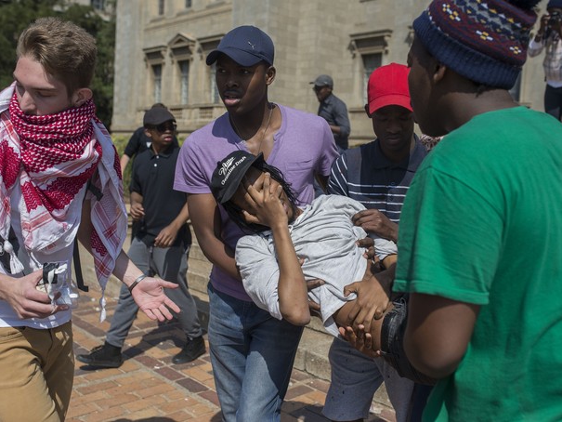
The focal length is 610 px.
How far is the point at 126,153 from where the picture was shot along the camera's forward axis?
24.9 ft

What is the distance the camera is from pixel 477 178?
142 centimetres

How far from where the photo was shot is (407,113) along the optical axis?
327 centimetres

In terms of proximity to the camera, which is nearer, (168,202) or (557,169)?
(557,169)

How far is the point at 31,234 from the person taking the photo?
102 inches

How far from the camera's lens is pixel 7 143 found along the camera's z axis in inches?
98.4

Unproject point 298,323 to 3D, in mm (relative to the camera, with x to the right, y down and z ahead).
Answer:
(71, 453, 2474)

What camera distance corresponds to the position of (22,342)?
2629 millimetres

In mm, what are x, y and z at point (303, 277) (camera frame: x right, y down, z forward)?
(90, 268, 2472)

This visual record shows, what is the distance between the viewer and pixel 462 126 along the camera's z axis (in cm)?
155

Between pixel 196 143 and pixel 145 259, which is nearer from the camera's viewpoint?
pixel 196 143

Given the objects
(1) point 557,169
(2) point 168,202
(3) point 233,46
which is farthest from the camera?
(2) point 168,202

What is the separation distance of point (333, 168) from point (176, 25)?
3155 centimetres

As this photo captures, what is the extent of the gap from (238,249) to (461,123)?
133cm

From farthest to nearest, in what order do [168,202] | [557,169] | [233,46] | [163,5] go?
[163,5], [168,202], [233,46], [557,169]

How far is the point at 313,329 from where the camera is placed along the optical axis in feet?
19.5

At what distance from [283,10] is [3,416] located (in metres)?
25.1

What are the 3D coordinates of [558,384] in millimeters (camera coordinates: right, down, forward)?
(682, 426, 1499)

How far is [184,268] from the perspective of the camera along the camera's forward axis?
6.28 metres

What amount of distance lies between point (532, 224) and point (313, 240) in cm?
129

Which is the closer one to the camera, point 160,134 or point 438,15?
point 438,15

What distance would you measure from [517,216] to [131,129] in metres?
34.5

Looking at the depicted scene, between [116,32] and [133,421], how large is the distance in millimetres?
35332
